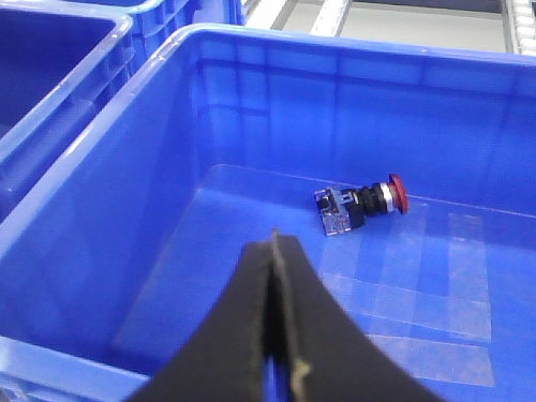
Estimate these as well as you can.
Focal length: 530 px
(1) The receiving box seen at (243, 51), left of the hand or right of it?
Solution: left
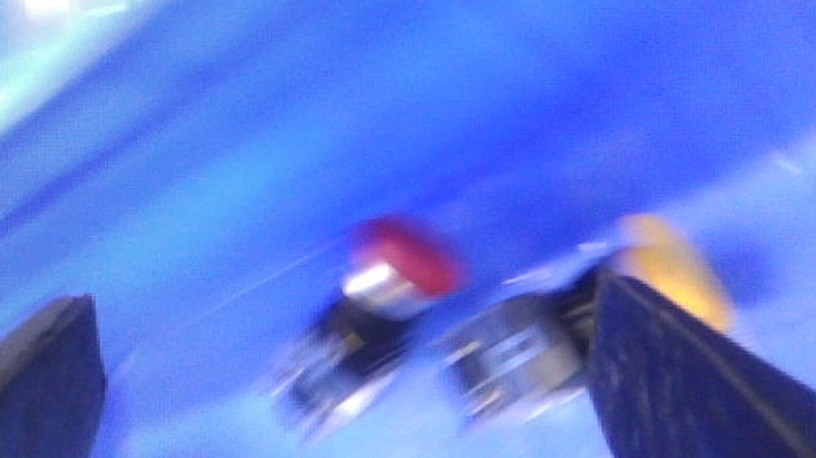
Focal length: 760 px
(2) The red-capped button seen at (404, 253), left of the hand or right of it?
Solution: right
